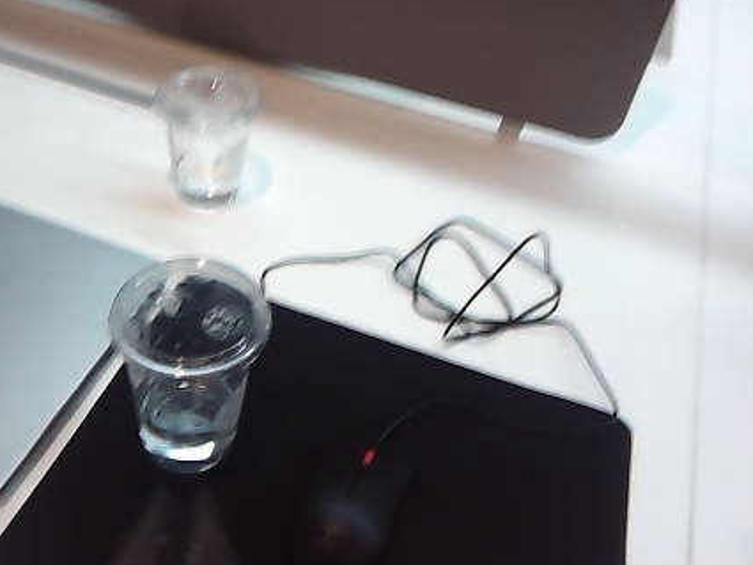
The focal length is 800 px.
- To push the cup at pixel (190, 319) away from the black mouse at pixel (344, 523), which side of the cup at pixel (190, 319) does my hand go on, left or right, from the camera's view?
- right
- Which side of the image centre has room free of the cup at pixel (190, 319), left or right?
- right
